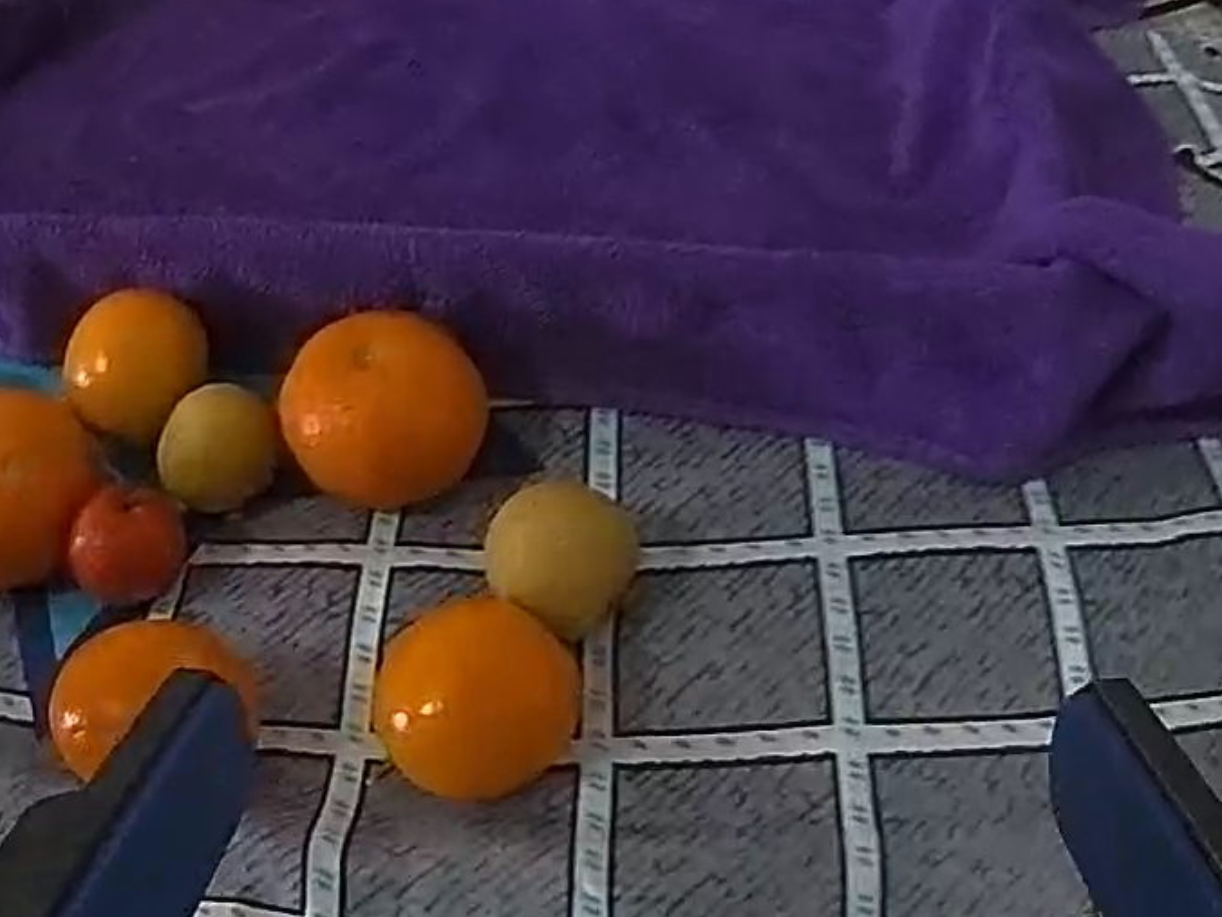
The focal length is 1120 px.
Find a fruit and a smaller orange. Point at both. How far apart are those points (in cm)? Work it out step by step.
Fruit: at (479, 691), depth ~ 16.4 cm
Smaller orange: at (118, 668), depth ~ 16.2 cm
Difference in the image plane ~ 6.0 cm
Depth difference = 16.4 - 16.2 = 0.2 cm
Straight-line distance = sqrt(difference in the image plane**2 + depth difference**2) = sqrt(6.0**2 + 0.2**2) = 6.0 cm
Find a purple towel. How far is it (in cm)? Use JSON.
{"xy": [790, 145], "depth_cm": 27.8}
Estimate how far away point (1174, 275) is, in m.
0.193
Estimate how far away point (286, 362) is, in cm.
22.8
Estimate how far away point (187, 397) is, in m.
0.208
